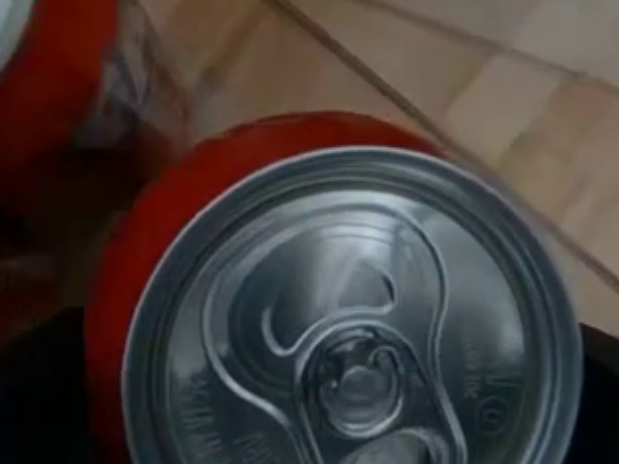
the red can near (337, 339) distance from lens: 7.5cm
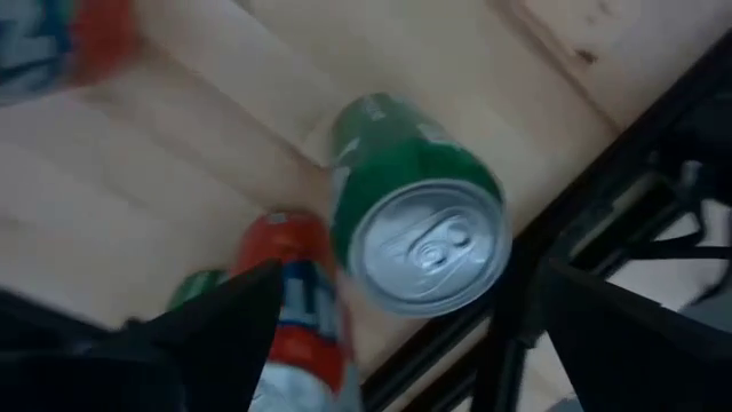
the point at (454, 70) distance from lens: 21.6cm
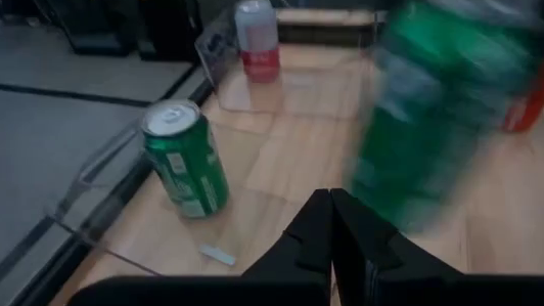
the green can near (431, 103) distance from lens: 14.2cm
